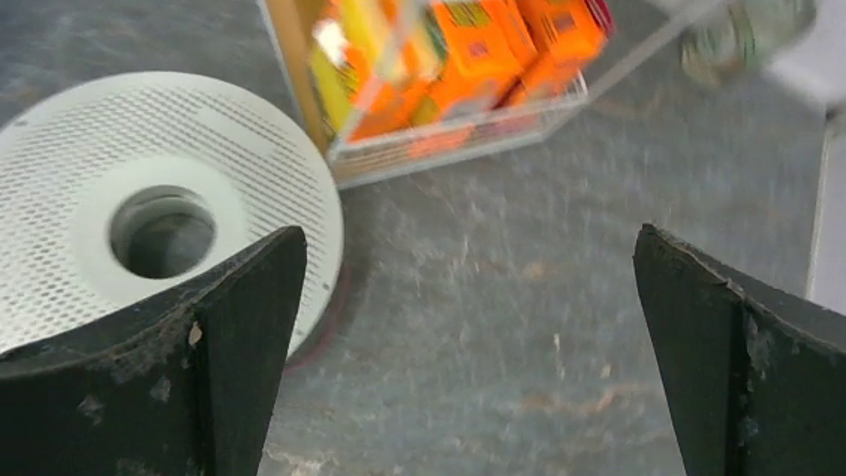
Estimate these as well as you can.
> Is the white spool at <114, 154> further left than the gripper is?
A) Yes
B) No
A
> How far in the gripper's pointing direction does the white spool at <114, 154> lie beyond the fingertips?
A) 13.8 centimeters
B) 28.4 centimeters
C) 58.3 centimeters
A
